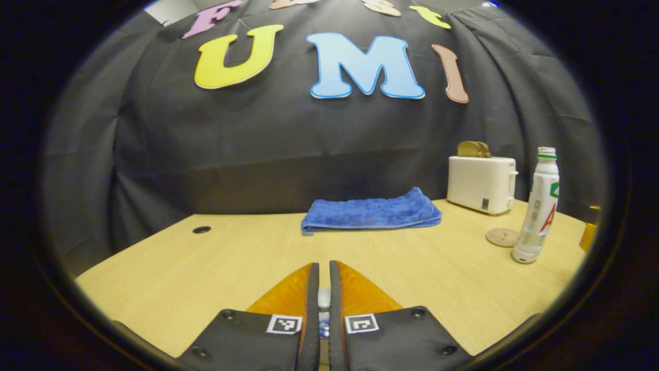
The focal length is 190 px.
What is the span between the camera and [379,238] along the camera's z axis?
390mm

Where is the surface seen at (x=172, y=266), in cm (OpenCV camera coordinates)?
(-31.1, 18.8, 24.3)

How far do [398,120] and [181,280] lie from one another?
2.366 ft

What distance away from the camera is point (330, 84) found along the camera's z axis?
507 millimetres

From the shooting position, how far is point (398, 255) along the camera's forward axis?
0.312 m

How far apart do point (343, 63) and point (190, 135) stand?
589mm

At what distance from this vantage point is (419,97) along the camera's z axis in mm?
526

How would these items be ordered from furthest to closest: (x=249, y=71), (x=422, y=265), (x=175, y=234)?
(x=249, y=71) > (x=175, y=234) > (x=422, y=265)

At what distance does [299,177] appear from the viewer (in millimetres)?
560

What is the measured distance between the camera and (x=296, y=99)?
1.678 feet

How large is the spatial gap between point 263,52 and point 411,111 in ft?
1.835

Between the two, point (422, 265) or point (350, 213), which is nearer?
point (422, 265)

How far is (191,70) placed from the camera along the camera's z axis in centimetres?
44.4

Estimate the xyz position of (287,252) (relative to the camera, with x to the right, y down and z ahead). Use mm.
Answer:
(-82, 152, 349)

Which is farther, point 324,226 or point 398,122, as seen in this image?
point 398,122

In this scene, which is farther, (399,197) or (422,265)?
(399,197)

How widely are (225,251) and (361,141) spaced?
0.494m

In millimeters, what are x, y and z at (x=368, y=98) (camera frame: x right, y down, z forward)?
(124, -309, 524)

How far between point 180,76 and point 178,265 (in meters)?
0.761

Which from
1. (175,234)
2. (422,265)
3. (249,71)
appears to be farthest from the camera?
(249,71)

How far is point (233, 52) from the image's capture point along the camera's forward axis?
45.3 cm

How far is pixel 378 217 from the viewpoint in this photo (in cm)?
45.4

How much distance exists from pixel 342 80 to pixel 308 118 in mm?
181
